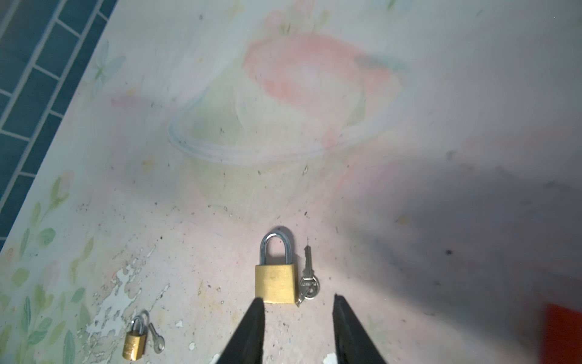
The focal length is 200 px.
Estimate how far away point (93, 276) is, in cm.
25.8
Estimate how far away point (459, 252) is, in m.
0.134
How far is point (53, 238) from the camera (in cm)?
30.8
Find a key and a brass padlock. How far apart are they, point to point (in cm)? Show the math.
Key: pixel (310, 282), depth ≈ 16.2 cm
Brass padlock: pixel (275, 284), depth ≈ 16.3 cm
Difference across the image ≈ 2.7 cm
Depth difference = 16.3 - 16.2 = 0.1 cm
Straight-line distance = √(difference across the image² + depth difference²) = √(2.7² + 0.1²) = 2.7 cm
